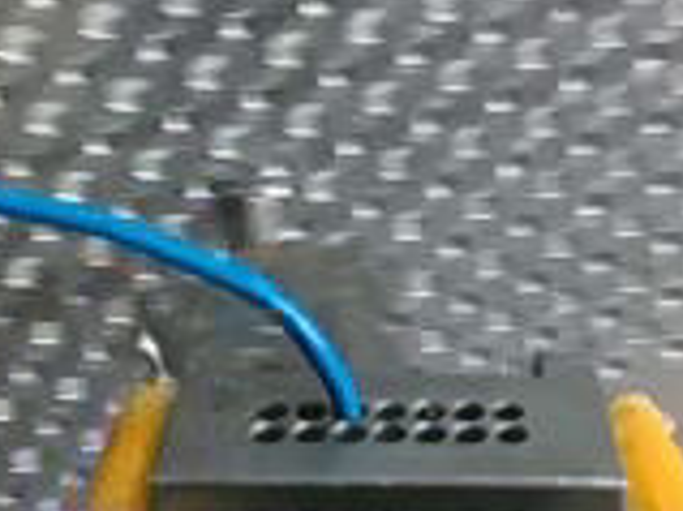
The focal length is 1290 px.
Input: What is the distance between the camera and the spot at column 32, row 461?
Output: The spot at column 32, row 461 appears at a camera distance of 36 centimetres.
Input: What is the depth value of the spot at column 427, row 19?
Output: The spot at column 427, row 19 sits 31 centimetres from the camera.
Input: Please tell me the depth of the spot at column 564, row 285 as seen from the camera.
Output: From the look of it, the spot at column 564, row 285 is 36 centimetres from the camera.
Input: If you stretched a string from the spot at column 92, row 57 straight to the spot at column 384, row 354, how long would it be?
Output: As the crow flies, the spot at column 92, row 57 to the spot at column 384, row 354 is 12 centimetres.
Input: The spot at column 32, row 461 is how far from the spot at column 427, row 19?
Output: The Euclidean distance from the spot at column 427, row 19 to the spot at column 32, row 461 measures 17 centimetres.
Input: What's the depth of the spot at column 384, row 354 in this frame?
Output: The depth of the spot at column 384, row 354 is 36 centimetres.
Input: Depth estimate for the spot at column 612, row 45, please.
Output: From the viewpoint of this photo, the spot at column 612, row 45 is 32 centimetres away.
